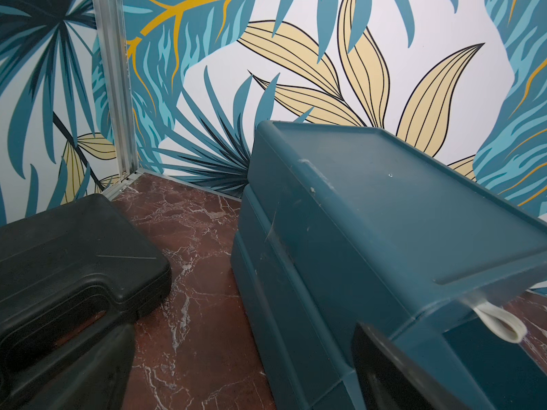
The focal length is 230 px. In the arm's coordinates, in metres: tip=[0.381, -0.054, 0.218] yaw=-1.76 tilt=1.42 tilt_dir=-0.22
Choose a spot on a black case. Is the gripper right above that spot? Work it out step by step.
Black case: pixel (48, 279)
Spot straight below the gripper: below the picture
Error right in the picture ~ -0.176 m
Error up in the picture ~ 0.105 m
Picture right, in the arm's axes = (cos(yaw), sin(yaw)) = (cos(-1.76), sin(-1.76)) = (-0.188, -0.982)
Picture up, in the arm's axes = (-sin(yaw), cos(yaw)) = (0.982, -0.188)
Move = error right * picture right + error up * picture up = -0.176 * (-0.188, -0.982) + 0.105 * (0.982, -0.188) = (0.136, 0.153) m
Goal = tip + move = (0.381, -0.054) + (0.136, 0.153) = (0.517, 0.099) m
Length of the move = sqrt(0.136**2 + 0.153**2) = 0.205 m
Lined up (within 0.02 m)? 0.205 >= 0.02, so no
